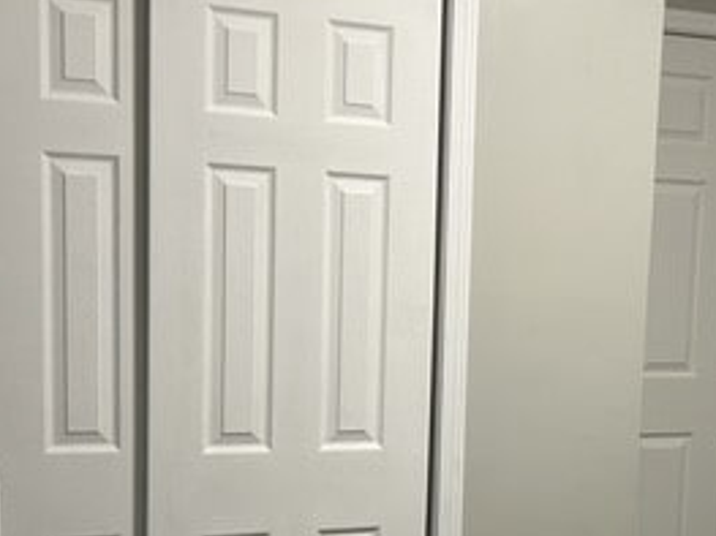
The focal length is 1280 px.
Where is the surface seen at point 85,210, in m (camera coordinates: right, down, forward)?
(-0.53, -0.11, 2.69)

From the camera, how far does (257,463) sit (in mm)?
2777

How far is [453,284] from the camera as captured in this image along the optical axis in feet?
9.38

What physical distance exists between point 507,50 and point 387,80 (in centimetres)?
29

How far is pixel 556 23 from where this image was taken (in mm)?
2922

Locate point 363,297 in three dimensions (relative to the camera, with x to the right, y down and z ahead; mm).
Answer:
(14, 67, 2831)

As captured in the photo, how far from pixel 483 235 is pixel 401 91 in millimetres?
361

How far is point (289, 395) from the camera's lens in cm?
279

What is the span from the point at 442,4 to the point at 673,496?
74.2 inches

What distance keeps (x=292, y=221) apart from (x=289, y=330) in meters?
0.23

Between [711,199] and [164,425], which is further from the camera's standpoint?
[711,199]

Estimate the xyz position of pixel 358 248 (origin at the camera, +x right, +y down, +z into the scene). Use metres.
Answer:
(0.00, -0.04, 2.82)

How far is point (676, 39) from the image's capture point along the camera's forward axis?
392 centimetres

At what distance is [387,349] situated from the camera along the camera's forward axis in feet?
9.34

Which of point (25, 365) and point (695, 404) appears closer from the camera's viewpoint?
point (25, 365)

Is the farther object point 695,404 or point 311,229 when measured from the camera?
point 695,404

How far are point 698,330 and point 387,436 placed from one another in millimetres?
1496

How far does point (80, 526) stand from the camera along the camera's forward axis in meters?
2.70

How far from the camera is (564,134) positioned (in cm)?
293

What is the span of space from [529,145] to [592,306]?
40cm

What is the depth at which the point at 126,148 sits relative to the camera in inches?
107
